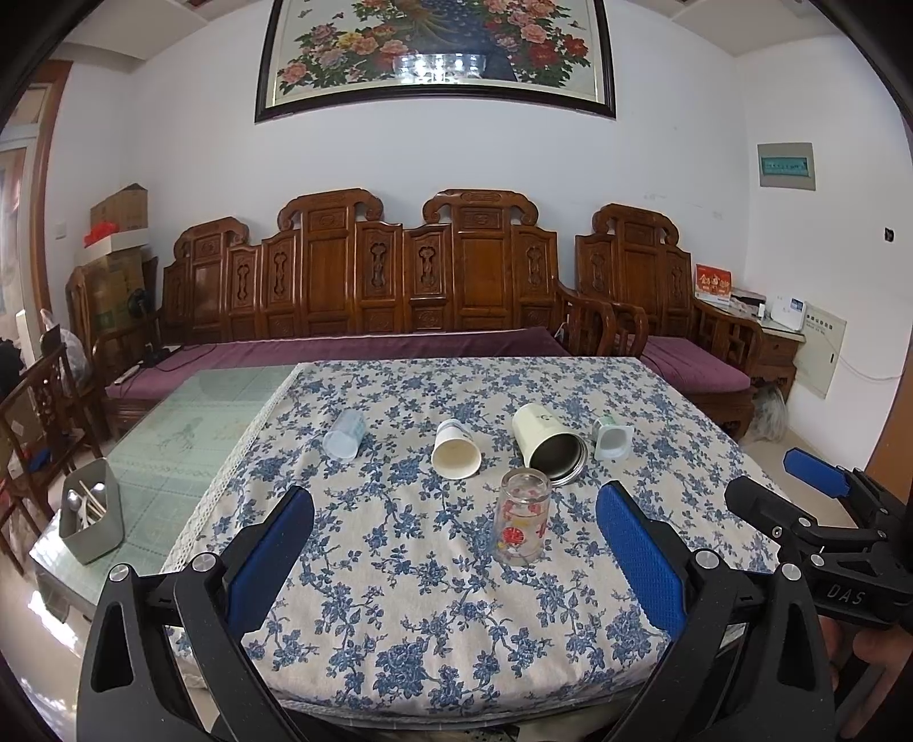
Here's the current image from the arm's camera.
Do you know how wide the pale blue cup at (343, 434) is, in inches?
2.2 in.
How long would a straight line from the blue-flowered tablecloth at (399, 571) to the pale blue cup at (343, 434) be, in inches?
9.5 in.
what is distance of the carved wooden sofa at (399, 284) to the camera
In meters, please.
1.517 m.
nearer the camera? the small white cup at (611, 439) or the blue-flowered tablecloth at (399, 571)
The blue-flowered tablecloth.
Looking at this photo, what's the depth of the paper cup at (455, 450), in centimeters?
50.1 cm.
